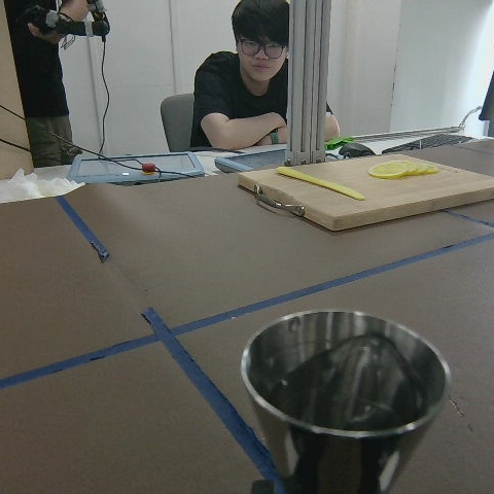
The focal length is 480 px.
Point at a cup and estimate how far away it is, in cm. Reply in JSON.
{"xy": [346, 386], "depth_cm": 20.5}
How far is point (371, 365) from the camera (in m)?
0.204
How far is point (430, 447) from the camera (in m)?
0.244
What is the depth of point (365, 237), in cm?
52.0
